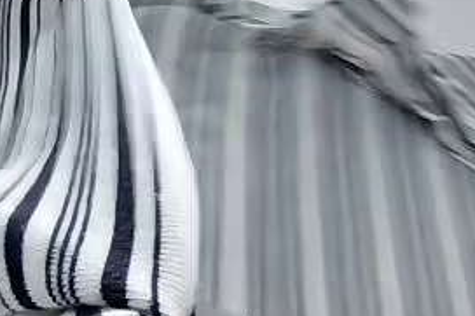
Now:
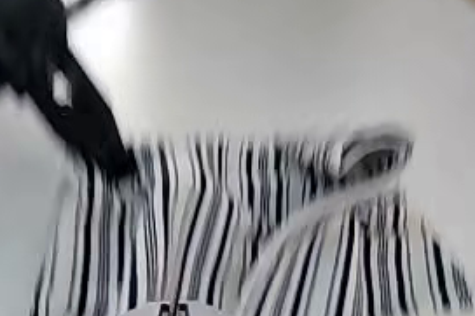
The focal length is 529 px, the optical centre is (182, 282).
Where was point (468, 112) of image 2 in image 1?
out of view
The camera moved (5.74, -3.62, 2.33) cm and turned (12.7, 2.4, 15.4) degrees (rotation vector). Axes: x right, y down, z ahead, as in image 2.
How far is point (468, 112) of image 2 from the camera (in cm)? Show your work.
Match in image 1: out of view, so can't triangulate
Depth ≈ 43.7 cm
